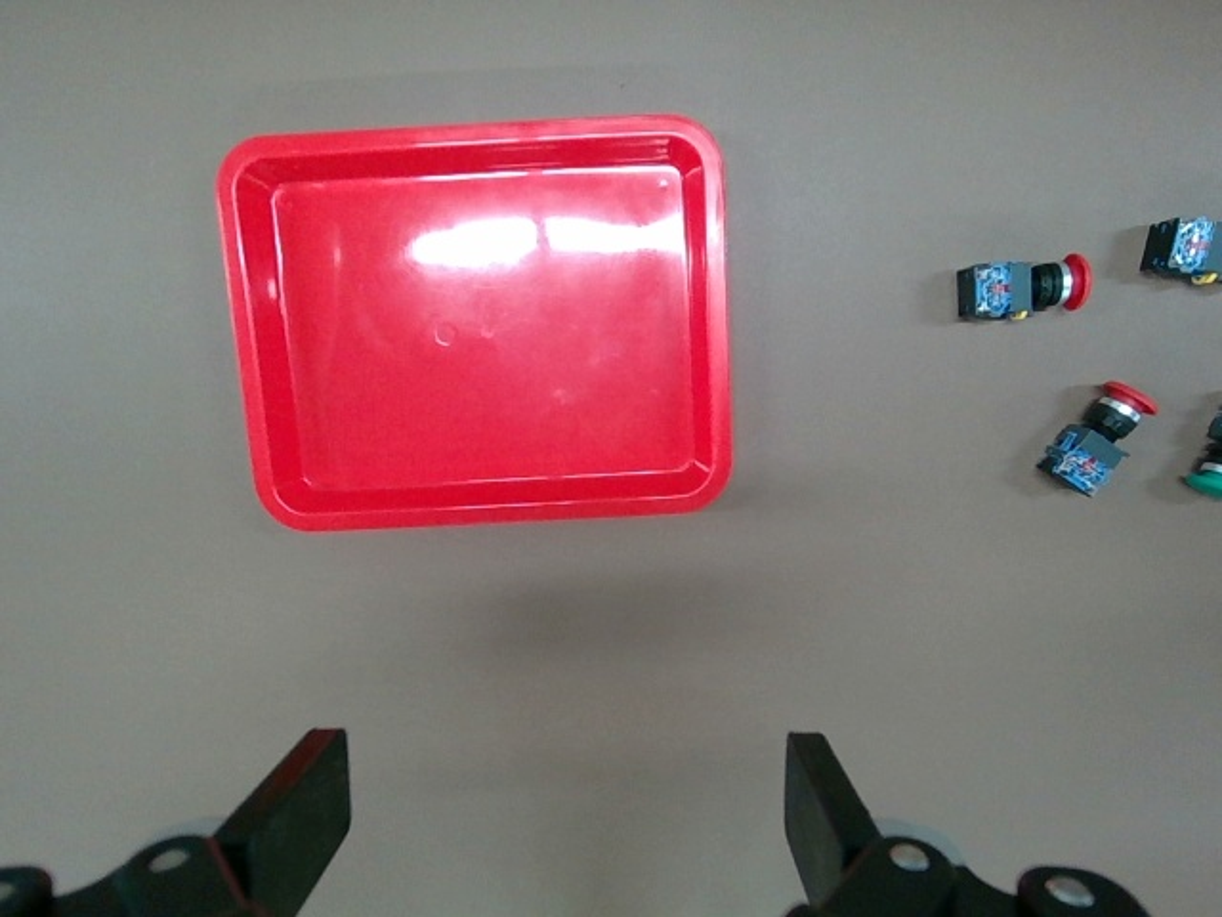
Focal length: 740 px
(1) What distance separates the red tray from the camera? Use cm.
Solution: 52.0
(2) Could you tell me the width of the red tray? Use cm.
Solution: 33.0
